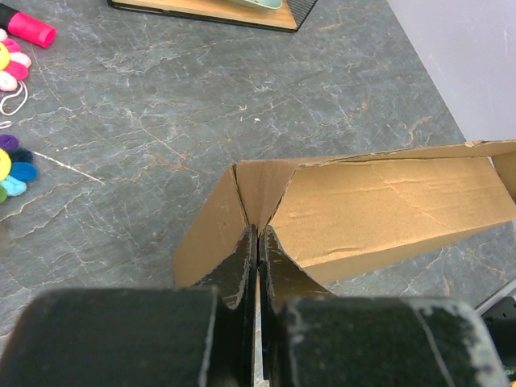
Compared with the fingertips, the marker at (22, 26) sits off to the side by 9.4 inches to the left.
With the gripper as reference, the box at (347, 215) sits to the right.
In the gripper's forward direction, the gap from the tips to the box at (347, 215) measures 1.1 inches.
